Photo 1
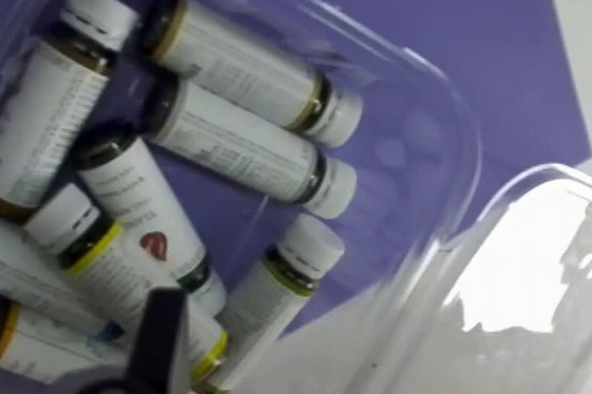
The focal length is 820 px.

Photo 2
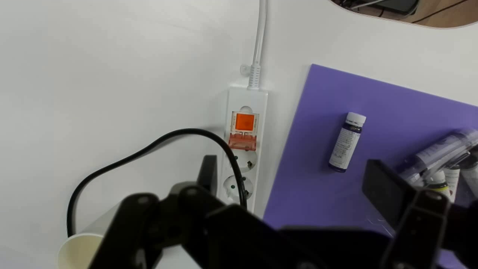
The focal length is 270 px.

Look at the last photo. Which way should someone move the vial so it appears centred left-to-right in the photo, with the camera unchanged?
Left
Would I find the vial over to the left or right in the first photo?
Left
